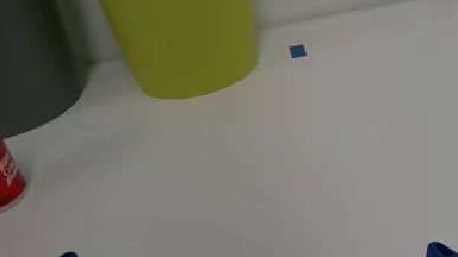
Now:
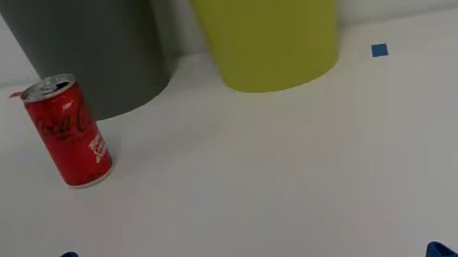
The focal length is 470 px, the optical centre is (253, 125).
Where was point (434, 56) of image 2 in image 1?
[351, 55]
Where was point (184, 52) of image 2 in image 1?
[96, 61]
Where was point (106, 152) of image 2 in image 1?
[18, 173]
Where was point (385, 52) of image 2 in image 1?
[303, 53]
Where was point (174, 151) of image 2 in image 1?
[95, 166]
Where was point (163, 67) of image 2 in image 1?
[75, 76]
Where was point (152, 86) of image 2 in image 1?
[63, 97]
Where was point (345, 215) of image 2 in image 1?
[282, 219]
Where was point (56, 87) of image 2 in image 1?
out of view
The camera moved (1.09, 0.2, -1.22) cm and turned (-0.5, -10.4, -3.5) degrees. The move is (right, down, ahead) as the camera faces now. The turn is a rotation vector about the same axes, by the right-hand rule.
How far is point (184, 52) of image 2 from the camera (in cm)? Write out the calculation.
Same point in image 1: (96, 61)
Lens distortion: small
Without the rotation = (96, 61) rotated by (0.5, 10.4, 3.5) degrees = (190, 53)
Disparity in x = 190 - 184 = 6 px, too small to triangulate
Estimated depth ≈ 74.0 cm
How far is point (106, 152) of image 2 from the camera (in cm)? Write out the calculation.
Same point in image 1: (18, 173)
Lens distortion: small
Without the rotation = (18, 173) rotated by (0.5, 10.4, 3.5) degrees = (115, 155)
Disparity in x = 115 - 106 = 9 px, too small to triangulate
Estimated depth ≈ 48.0 cm
